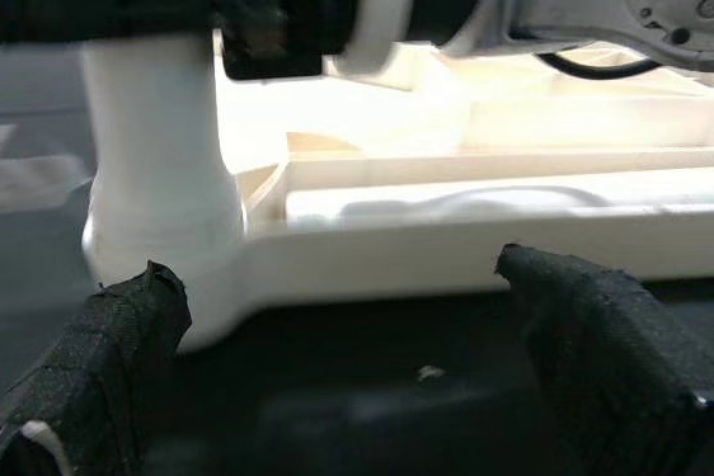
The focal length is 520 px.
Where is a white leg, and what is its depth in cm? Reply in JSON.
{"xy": [164, 204], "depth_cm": 17.0}
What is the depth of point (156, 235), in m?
0.174
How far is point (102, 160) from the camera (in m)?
0.170
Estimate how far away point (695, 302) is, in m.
0.215
